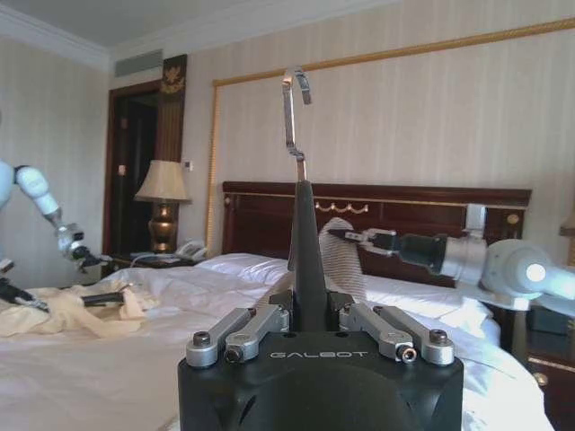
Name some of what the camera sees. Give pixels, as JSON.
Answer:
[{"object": "metal hook", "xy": [289, 109]}]

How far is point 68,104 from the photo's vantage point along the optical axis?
132.67 inches

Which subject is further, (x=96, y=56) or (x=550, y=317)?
(x=96, y=56)

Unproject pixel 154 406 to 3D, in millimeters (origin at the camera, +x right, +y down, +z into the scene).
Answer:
(-292, 402, 759)

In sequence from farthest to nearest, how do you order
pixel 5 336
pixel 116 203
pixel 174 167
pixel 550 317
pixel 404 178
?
pixel 116 203 → pixel 174 167 → pixel 404 178 → pixel 550 317 → pixel 5 336

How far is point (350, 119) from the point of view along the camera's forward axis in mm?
2229

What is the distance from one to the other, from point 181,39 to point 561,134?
2.865 m

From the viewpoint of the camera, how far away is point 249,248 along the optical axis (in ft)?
8.469

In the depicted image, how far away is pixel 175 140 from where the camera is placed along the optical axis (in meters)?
3.074

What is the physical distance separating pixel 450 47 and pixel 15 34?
3439 millimetres

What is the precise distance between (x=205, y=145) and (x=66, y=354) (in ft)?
7.145

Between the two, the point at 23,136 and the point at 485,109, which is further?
the point at 23,136

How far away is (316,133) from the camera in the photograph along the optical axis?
92.75 inches

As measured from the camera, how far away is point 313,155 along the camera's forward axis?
93.49 inches

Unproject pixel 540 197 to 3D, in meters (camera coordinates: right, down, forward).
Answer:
(1.219, -0.113, 1.707)

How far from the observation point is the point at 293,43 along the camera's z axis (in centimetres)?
245.6

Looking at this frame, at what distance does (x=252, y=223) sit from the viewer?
256.5 centimetres

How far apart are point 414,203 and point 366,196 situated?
0.284 m
